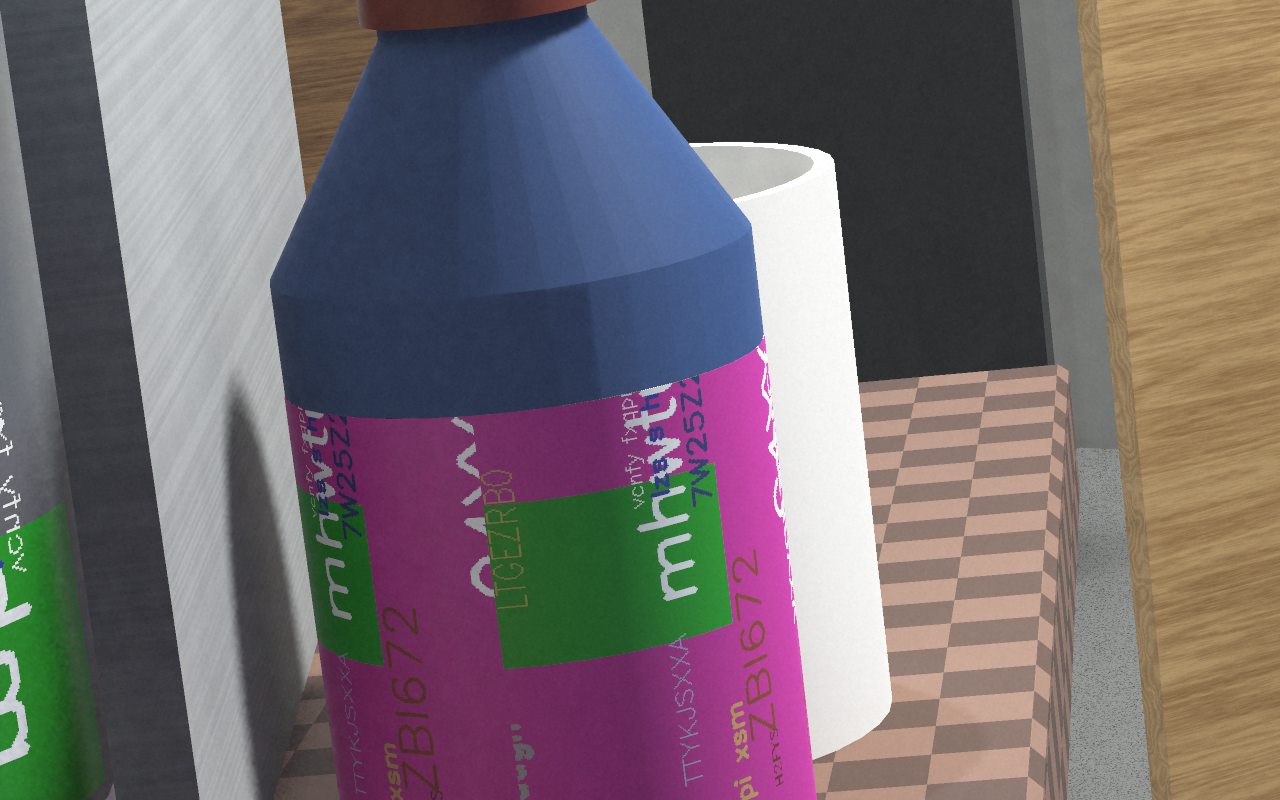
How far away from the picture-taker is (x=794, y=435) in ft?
2.046

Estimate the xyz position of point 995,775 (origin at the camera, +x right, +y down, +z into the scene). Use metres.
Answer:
(0.052, 0.055, 0.613)

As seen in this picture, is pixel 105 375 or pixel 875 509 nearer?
pixel 105 375

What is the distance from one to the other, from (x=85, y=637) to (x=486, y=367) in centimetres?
6.2

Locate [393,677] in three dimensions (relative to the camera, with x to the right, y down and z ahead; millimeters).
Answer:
(-30, 34, 506)

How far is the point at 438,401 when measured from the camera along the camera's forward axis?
493 millimetres

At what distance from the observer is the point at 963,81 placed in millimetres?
3221

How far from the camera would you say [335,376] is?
501 millimetres

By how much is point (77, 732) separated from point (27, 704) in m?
0.012

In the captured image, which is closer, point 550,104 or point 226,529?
point 550,104

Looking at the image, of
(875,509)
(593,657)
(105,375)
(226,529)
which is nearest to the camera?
(593,657)

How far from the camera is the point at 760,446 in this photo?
51.2 centimetres

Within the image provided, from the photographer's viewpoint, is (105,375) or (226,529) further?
(226,529)

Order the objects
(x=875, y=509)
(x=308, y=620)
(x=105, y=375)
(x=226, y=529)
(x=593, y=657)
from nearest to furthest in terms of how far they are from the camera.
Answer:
(x=593, y=657)
(x=105, y=375)
(x=226, y=529)
(x=308, y=620)
(x=875, y=509)

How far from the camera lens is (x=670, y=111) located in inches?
128.00

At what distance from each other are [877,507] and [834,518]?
0.507ft

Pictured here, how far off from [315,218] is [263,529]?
173 millimetres

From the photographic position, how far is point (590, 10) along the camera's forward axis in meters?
3.971

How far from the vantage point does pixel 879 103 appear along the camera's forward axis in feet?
10.602

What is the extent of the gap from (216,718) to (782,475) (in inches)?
3.70

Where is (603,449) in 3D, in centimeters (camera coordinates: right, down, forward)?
(-0.4, 0.6, 49.4)

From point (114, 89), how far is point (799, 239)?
115 millimetres

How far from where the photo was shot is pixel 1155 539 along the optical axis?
162.4cm
